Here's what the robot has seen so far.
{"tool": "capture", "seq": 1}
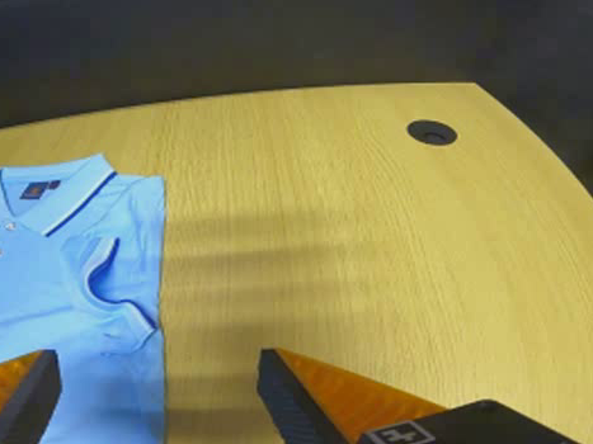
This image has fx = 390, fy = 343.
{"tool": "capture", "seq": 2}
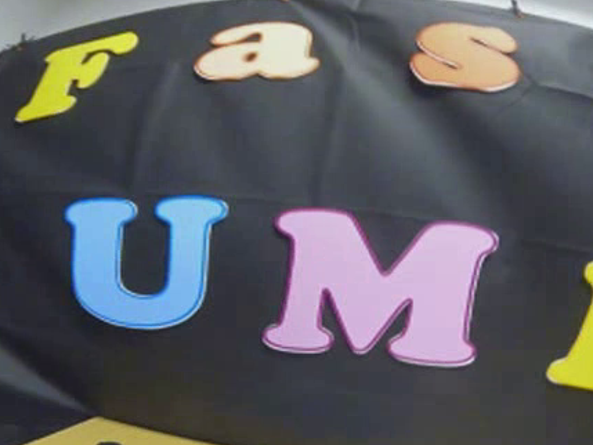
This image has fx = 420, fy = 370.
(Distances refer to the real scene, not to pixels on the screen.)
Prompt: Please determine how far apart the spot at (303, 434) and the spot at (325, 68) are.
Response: Approx. 792 mm

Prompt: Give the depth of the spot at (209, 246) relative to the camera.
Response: Approx. 739 mm

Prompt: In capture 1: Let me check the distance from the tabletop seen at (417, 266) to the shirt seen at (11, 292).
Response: Approx. 341 mm

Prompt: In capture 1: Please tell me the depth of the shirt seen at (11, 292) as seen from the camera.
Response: Approx. 252 mm

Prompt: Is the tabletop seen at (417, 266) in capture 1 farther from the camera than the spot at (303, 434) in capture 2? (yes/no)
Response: No

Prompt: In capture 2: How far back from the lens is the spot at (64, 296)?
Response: Approx. 745 mm

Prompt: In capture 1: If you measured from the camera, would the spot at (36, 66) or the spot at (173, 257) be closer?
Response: The spot at (173, 257)

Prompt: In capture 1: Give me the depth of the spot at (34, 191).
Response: Approx. 336 mm

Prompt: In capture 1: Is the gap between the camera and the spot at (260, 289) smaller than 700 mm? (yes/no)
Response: Yes

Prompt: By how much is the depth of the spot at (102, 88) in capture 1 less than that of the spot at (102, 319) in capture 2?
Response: 350 mm

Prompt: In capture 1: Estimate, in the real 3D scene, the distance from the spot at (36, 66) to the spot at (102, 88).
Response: Approx. 93 mm

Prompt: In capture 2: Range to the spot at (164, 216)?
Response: Approx. 751 mm

